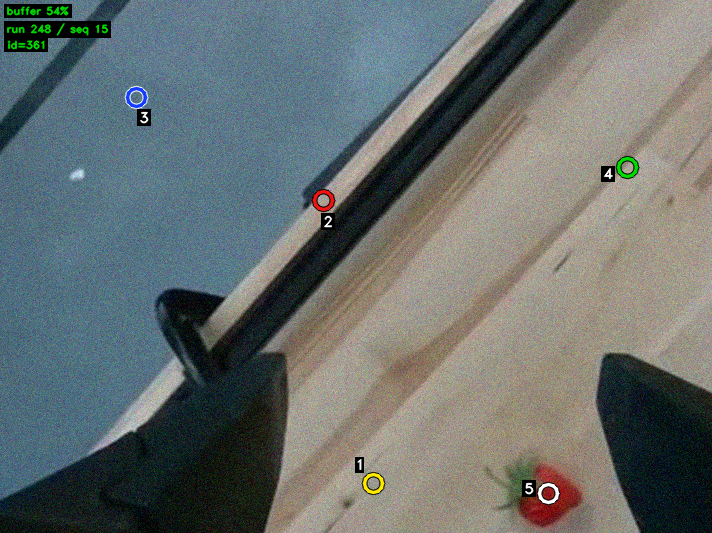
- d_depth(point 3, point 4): 48 inches.
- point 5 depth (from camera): 13 inches.
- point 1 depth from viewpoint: 15 inches.
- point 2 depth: 17 inches.
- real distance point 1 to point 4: 10 inches.
